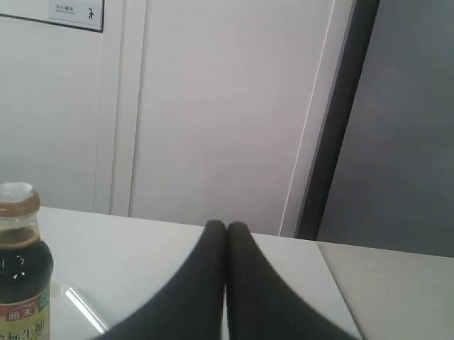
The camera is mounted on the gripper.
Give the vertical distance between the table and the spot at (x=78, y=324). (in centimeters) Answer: Its height is 0.0 centimeters.
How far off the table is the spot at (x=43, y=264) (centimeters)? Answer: It's 15.5 centimeters up.
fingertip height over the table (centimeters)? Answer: The tips are 31.8 centimeters up.
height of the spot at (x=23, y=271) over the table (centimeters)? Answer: It's 15.8 centimeters up.
